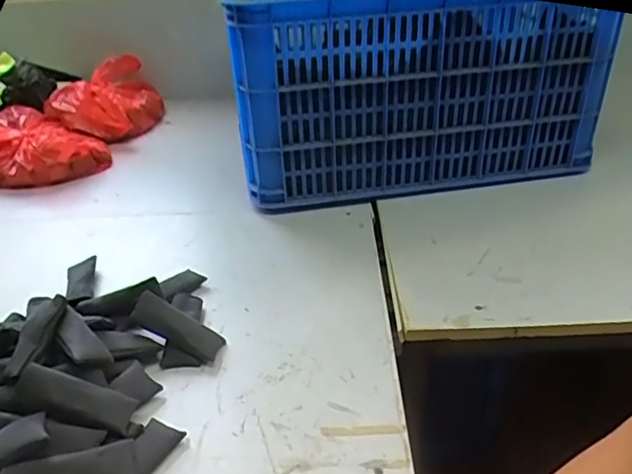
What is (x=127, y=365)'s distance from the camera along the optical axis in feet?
1.989

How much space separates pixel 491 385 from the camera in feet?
3.115

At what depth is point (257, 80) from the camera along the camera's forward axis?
2.594 ft

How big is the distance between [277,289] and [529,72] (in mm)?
449

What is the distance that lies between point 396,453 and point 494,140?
1.698ft

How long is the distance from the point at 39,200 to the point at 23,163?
7.6 cm

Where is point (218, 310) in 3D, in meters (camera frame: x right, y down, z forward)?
(-0.122, 0.091, 0.713)

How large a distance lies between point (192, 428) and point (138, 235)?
1.254 feet

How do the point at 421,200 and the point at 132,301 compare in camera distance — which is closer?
the point at 132,301

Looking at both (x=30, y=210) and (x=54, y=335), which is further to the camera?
(x=30, y=210)

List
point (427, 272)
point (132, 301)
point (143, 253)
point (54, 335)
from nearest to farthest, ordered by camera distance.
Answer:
point (54, 335), point (132, 301), point (427, 272), point (143, 253)

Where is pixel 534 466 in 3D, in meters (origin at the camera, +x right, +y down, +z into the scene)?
(0.393, 0.412, 1.030)

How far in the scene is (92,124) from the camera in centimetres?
111.8

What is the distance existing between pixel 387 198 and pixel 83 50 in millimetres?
1029

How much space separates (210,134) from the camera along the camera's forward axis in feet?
3.763

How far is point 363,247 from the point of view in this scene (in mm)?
831

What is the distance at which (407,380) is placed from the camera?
954 mm

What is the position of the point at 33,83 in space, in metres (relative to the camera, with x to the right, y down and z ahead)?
(-0.589, -0.319, 1.193)

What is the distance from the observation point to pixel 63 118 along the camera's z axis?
44.68 inches

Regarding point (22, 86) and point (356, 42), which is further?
point (22, 86)

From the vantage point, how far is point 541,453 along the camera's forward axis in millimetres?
1018

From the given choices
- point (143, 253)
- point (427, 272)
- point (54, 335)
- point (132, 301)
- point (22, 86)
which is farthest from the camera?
point (22, 86)

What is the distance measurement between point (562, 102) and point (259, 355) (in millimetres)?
584
